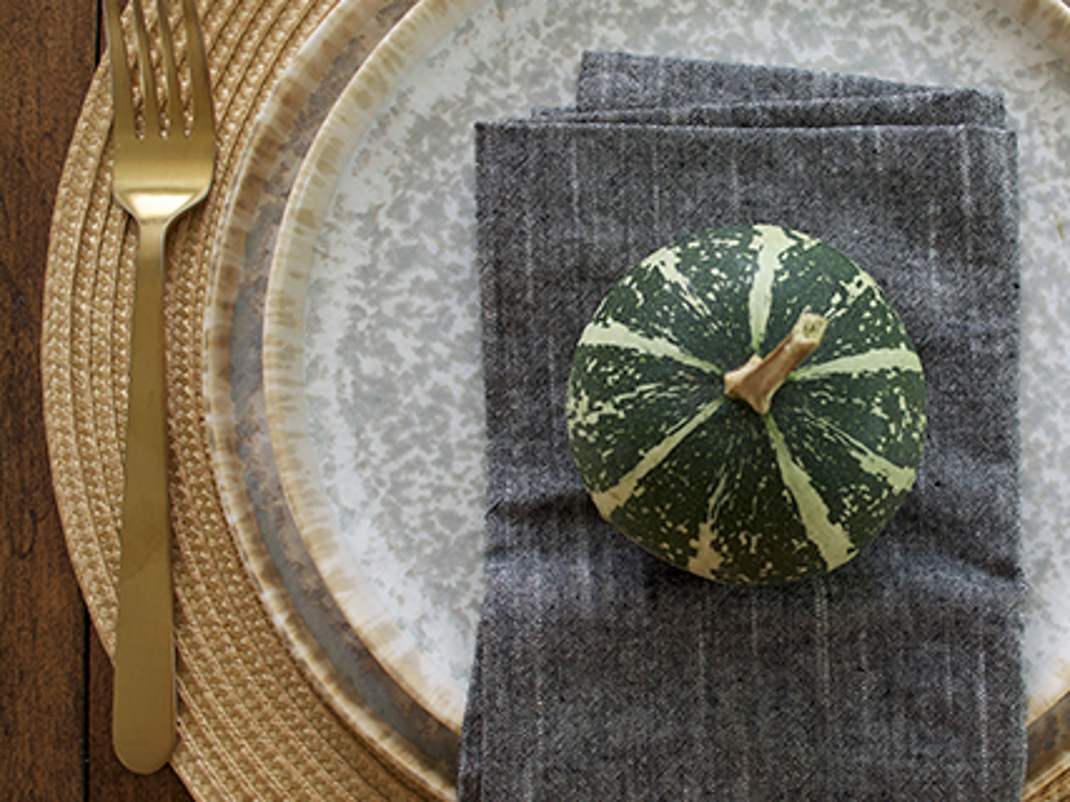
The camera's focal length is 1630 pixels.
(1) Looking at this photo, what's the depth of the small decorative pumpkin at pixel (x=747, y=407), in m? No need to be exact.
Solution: roughly 0.36 metres
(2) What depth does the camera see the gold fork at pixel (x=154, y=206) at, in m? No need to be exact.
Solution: roughly 0.45 metres
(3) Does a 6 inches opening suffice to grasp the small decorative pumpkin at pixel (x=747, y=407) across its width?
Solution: yes
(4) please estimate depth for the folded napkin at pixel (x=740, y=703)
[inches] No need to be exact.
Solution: roughly 16 inches
